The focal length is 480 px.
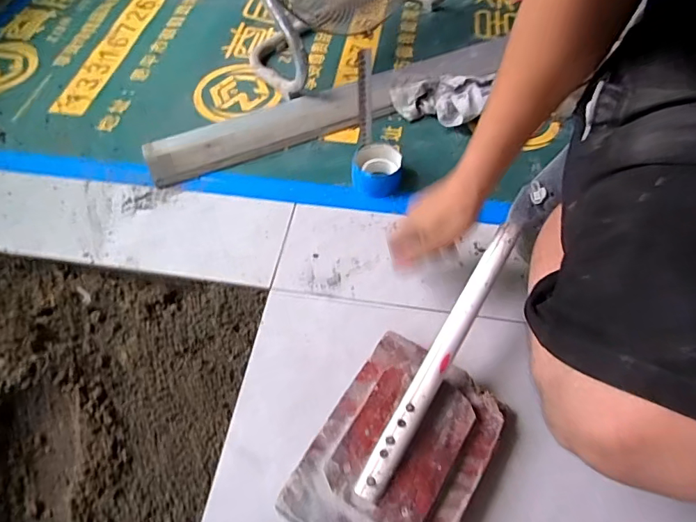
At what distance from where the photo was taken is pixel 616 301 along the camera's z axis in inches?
11.37

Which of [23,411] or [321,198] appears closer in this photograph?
[23,411]

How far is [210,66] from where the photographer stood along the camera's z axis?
3.147ft

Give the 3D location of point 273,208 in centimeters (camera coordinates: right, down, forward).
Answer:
(-11.2, -8.0, 72.3)

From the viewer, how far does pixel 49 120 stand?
2.713 ft

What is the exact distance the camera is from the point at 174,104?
0.885 metres

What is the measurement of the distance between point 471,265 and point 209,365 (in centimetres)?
36.9

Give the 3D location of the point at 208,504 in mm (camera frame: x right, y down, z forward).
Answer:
(-143, 249, 489)

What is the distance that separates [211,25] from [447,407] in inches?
36.68

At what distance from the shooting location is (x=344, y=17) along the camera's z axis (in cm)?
99.4

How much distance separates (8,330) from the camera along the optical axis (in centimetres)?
58.4

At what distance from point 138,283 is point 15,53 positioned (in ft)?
2.045

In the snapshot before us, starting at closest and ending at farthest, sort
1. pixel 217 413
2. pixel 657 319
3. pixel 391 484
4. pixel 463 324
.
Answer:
pixel 657 319, pixel 391 484, pixel 463 324, pixel 217 413

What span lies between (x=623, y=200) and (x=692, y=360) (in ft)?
0.381

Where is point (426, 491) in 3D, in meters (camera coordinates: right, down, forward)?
(0.073, 0.215, 0.446)

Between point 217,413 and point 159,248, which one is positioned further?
point 159,248

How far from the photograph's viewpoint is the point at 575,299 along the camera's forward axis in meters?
0.308

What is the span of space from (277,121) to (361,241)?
27.5 centimetres

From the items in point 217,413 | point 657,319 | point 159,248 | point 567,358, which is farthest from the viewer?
point 159,248

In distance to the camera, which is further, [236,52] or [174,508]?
[236,52]

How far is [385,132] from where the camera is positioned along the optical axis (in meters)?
0.814

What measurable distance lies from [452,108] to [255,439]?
604mm

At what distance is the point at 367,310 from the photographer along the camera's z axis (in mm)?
622
